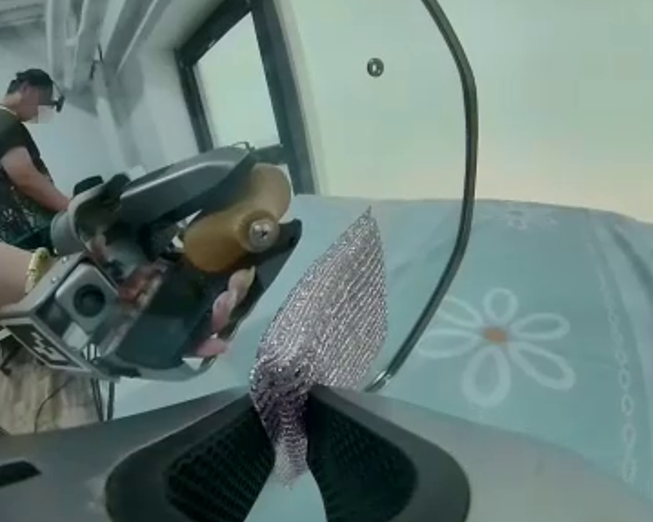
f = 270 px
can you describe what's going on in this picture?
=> a gripper with dark, textured fingers is holding a shiny mesh cloth over a table with a flowery blue cover. on the left there's another hand-held device with a camera lens and a gold-coloured round part, and a person in a dark cap stands in the background. a dark cable curves across the view in front of a pale wall.
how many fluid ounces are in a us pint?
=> there are 16 us fluid ounces in a us pint.
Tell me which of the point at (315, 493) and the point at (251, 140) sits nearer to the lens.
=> Looks like the point at (315, 493).
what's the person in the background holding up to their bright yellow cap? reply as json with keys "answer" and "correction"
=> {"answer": null, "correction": "the cap is dark, not bright yellow, and the person isn't holding anything up to it"}
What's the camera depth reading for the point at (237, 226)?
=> It's roughly 13 centimeters from the lens.
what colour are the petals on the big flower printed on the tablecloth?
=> white
